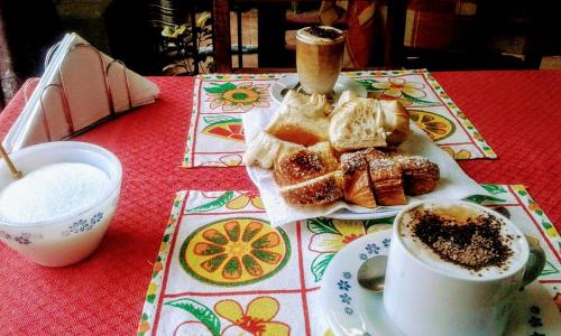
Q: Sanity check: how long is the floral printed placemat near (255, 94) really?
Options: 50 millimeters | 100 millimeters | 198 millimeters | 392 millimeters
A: 392 millimeters
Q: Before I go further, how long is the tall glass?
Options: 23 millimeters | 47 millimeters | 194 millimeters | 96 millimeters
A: 96 millimeters
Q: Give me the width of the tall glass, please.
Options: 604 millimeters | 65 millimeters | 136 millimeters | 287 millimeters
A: 65 millimeters
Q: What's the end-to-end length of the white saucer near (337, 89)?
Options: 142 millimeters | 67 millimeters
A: 142 millimeters
